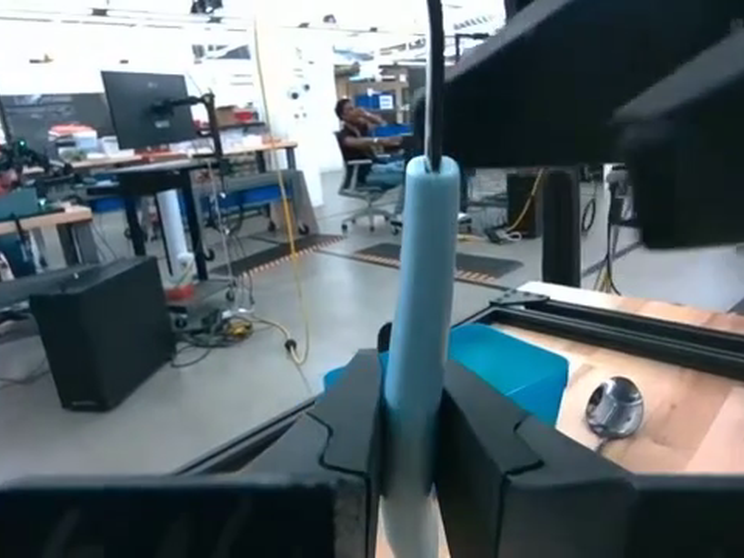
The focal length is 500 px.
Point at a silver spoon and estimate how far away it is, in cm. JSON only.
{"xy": [616, 405], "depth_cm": 42.8}
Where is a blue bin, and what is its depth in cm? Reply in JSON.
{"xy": [523, 369], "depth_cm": 46.6}
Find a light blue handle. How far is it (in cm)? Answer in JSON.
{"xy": [419, 343], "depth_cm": 7.8}
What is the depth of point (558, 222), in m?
1.805
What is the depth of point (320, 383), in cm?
228.3
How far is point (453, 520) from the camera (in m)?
0.083
